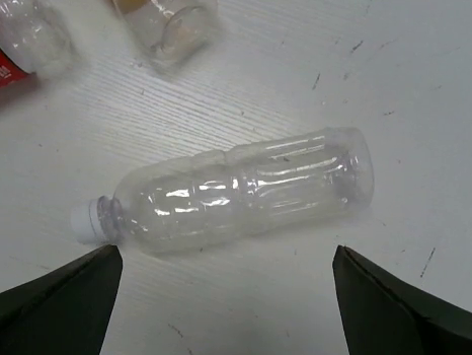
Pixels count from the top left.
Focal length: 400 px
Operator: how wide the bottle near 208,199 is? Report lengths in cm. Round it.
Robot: I'd put it at 7cm.
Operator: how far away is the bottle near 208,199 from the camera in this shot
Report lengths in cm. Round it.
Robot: It's about 32cm away.
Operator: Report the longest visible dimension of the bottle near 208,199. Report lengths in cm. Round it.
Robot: Maybe 23cm.
